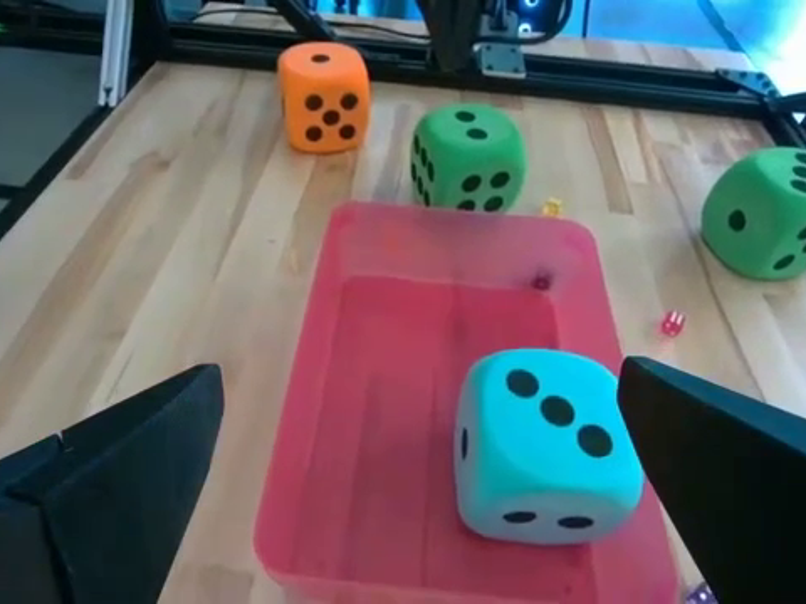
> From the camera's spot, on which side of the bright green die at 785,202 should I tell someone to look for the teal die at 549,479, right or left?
left
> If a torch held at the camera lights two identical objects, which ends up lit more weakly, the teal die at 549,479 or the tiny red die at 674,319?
the tiny red die
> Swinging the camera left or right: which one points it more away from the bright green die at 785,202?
left
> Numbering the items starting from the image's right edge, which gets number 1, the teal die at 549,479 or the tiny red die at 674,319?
the tiny red die
